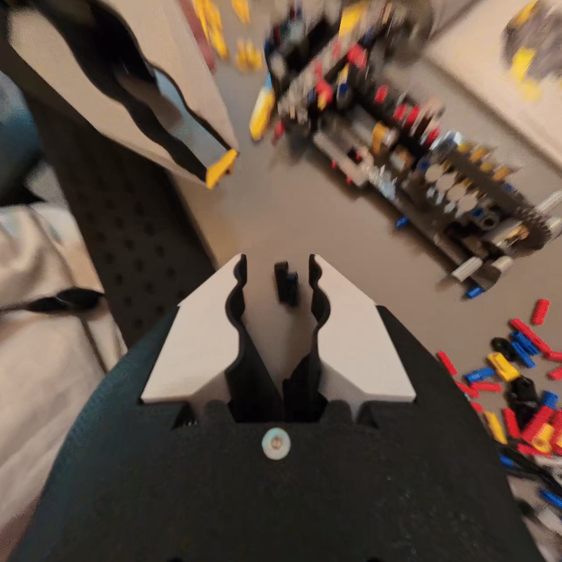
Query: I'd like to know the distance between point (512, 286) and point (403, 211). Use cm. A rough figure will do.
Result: 8 cm.
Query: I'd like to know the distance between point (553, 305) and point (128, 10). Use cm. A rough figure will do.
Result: 27 cm.
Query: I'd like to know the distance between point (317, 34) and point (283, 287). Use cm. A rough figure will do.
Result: 18 cm.
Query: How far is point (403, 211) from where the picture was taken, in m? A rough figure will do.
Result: 0.16 m.
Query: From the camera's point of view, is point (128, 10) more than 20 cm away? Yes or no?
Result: No.
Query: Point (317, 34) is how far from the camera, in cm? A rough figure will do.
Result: 17 cm.
